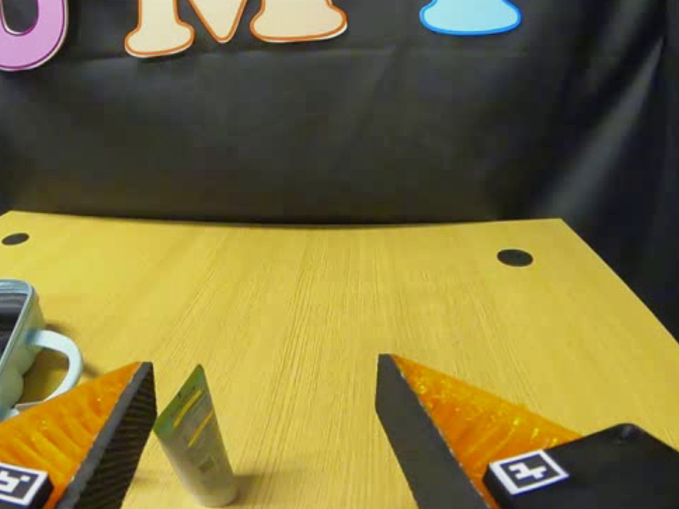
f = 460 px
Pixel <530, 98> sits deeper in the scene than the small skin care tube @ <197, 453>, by 0.451 metres.
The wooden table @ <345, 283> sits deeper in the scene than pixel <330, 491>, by 0.289 metres.
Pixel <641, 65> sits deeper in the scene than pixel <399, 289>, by 0.090 metres.
